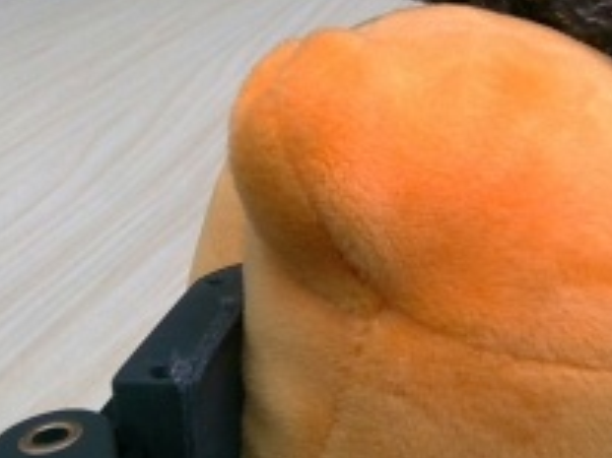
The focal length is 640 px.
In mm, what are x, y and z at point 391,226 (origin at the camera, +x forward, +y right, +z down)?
(65, 9, 0)

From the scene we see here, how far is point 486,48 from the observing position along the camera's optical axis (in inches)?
2.73

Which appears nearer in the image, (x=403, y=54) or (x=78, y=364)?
(x=403, y=54)

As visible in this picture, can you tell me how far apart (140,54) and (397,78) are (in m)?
0.383

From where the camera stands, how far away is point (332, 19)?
43.6 centimetres

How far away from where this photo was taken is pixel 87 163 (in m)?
0.327

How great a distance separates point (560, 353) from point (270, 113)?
0.127 feet

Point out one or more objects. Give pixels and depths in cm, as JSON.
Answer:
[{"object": "orange plush toy", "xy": [477, 294], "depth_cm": 6.5}]

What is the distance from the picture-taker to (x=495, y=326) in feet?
0.212

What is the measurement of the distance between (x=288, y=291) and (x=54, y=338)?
18.7cm

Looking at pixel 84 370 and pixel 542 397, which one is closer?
pixel 542 397

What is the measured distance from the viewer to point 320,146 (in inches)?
2.57

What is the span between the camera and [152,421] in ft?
0.232

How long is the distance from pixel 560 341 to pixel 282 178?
0.109 feet

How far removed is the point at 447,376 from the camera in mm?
66

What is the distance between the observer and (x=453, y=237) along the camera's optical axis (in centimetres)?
6.5

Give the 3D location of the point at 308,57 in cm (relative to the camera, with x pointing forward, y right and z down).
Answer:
(6.9, 0.1, -1.8)

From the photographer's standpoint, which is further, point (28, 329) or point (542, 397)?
point (28, 329)
